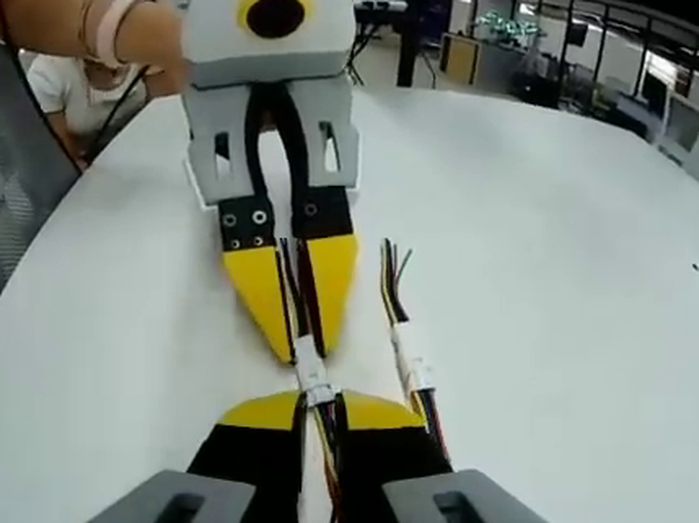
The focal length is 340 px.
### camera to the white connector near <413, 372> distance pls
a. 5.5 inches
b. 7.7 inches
a.

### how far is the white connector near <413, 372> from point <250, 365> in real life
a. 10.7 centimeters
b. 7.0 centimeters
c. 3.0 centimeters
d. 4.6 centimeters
b.

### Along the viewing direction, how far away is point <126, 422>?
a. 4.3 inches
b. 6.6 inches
a.

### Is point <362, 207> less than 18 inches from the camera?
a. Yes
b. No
a.

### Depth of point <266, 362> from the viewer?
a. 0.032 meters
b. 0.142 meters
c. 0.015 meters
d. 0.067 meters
b.

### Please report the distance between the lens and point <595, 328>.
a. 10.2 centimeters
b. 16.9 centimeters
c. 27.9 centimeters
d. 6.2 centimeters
b.

